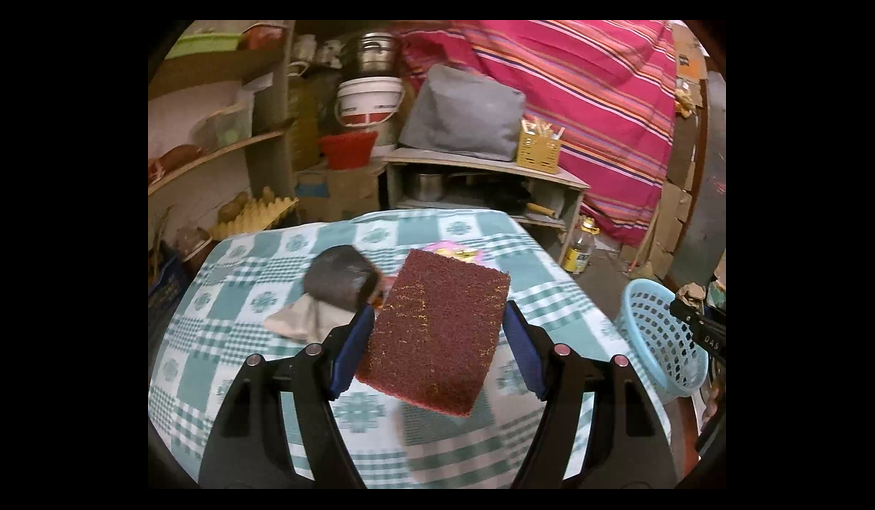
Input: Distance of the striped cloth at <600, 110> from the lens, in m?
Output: 0.771 m
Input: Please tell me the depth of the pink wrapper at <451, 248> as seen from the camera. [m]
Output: 0.323 m
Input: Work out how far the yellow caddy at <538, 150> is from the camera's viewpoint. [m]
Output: 0.678 m
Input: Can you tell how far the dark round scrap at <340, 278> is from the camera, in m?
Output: 0.224 m
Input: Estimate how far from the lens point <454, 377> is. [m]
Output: 0.087 m
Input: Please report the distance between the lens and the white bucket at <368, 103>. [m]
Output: 0.755 m
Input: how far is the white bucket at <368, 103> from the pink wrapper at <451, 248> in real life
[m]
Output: 0.805 m
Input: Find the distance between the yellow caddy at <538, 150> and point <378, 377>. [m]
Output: 0.817 m
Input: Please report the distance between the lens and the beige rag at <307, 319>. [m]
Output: 0.204 m
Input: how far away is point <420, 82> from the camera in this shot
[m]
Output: 0.899 m
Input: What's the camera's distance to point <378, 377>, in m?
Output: 0.088 m
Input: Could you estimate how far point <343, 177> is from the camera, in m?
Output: 0.666 m
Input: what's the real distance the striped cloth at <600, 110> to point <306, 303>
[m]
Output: 1.412 m
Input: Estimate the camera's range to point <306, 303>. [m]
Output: 0.223 m
